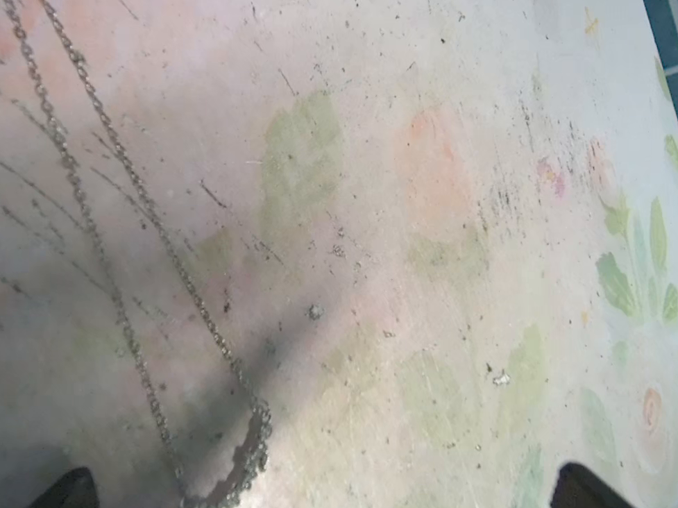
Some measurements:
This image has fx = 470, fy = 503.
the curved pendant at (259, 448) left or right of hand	left
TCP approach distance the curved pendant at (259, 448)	2 cm
